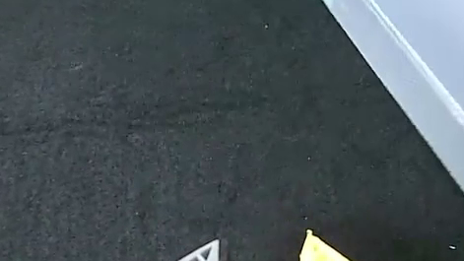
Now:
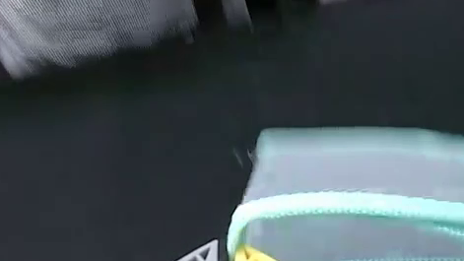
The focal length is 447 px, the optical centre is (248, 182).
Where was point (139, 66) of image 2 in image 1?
out of view
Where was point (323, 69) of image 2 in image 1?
out of view
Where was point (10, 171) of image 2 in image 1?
out of view
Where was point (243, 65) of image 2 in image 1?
out of view
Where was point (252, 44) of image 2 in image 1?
out of view
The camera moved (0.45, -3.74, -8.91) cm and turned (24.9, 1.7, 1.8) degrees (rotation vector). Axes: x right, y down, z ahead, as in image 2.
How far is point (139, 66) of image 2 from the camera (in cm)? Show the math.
Same point in image 1: out of view, so can't triangulate
Estimated depth ≈ 49.1 cm
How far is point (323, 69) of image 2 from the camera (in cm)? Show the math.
Same point in image 1: out of view, so can't triangulate
Estimated depth ≈ 43.8 cm
